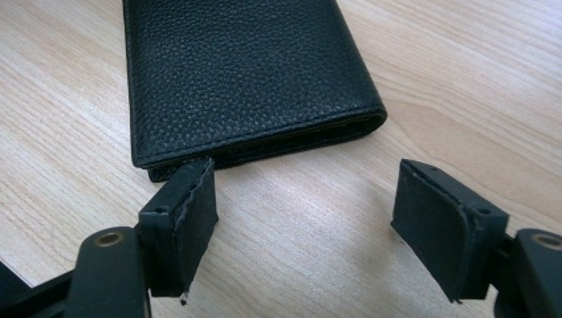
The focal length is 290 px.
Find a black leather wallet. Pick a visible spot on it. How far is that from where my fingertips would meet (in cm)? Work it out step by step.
Where the fingertips would meet: at (303, 175), depth: about 11.2 cm
Black leather wallet: at (252, 89), depth: about 10.9 cm
Forward = object depth - fingertip depth = 10.9 - 11.2 = -0.3 cm
Right of the fingertips: about -1.9 cm
Down from the fingertips: about -3.3 cm
Distance = sqrt(forward^2 + right^2 + down^2) = sqrt((-0.3)^2 + (-1.9)^2 + (-3.3)^2) = 3.8 cm
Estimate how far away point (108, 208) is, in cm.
10.6
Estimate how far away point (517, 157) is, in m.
0.120
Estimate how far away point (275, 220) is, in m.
0.107
